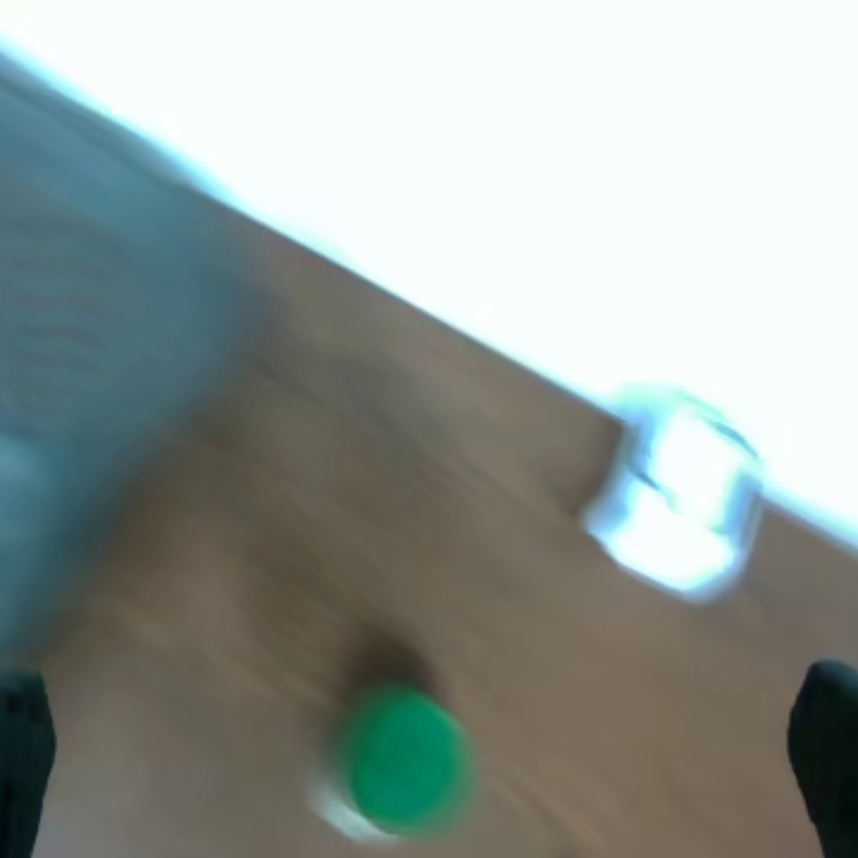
The forward offset of the green lid from the gripper's fingertips along the gripper's pointing direction is 21.2 centimeters.
Aiming the tool tip at the green lid without moving forward requires 1.1 centimeters left and 26.1 centimeters down.
